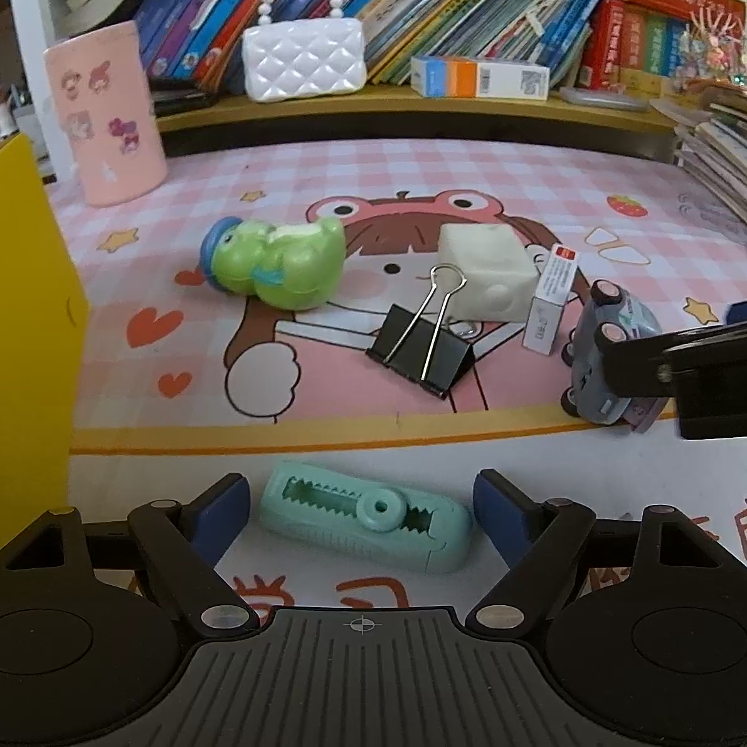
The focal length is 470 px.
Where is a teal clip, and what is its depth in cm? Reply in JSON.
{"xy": [387, 524], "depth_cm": 13.5}
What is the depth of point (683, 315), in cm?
22.6
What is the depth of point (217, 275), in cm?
22.4
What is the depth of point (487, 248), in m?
0.220
